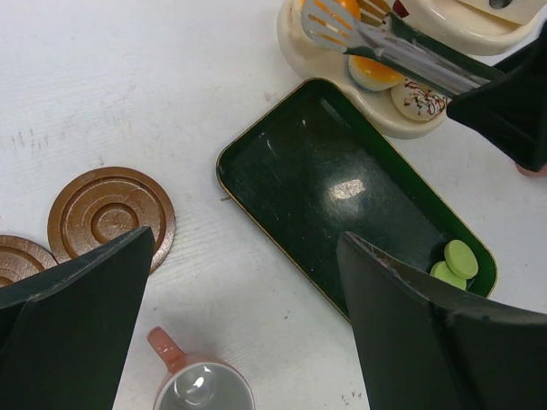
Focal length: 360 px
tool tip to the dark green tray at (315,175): 25.5 cm
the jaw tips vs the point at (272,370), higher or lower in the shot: Higher
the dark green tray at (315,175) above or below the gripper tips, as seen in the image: Above
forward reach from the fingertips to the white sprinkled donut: 26.9 cm
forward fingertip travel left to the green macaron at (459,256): 12.1 cm
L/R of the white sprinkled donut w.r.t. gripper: Right
